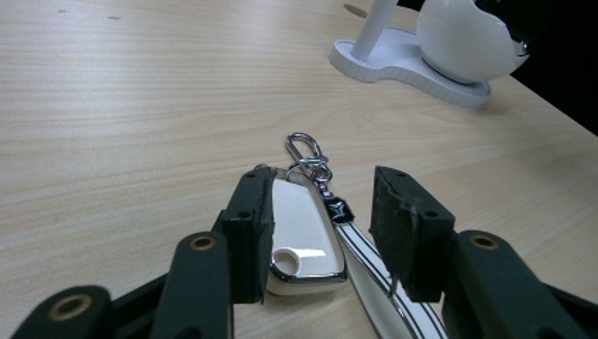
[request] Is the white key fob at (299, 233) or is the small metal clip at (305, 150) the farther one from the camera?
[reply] the small metal clip
